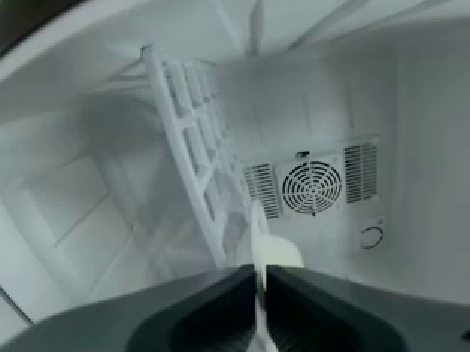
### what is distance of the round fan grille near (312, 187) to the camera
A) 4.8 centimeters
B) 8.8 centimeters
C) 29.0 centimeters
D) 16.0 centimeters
C)

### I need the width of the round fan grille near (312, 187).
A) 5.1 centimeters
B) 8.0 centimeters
B)

